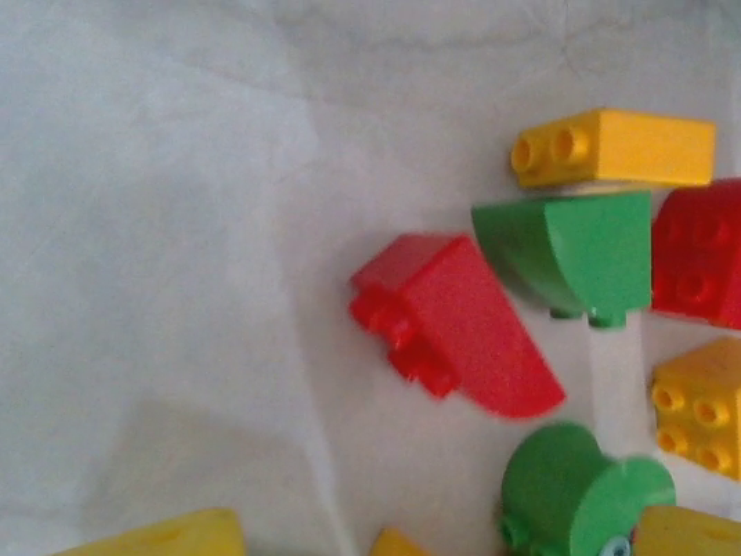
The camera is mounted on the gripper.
### If the gripper moves right, does it get farther from the green face brick located at 567,523? Write 1 for yes and 0 for no.
0

### After the gripper moves 74 mm in its pointing direction, are the fingertips beyond the point level with the green face brick located at 567,523? Write 1 for yes and 0 for no.
1

